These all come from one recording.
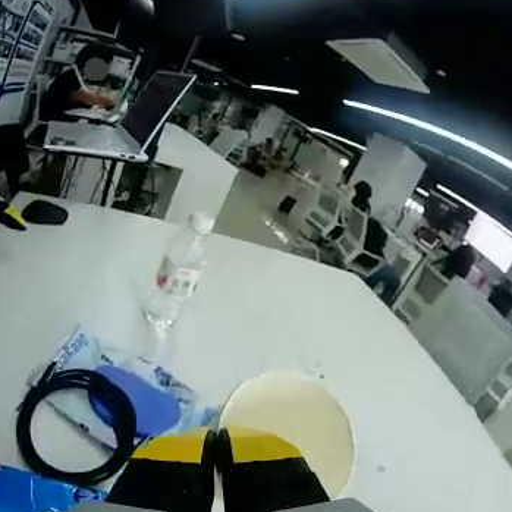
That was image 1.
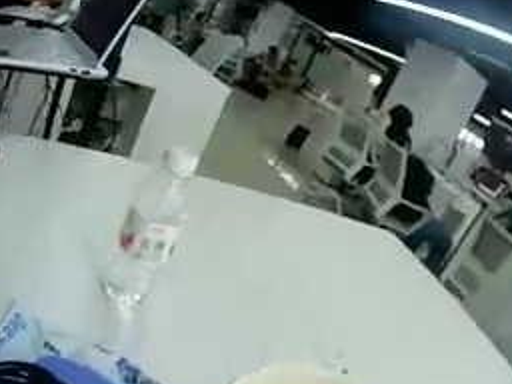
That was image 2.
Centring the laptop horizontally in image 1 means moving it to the right.
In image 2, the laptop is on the left.
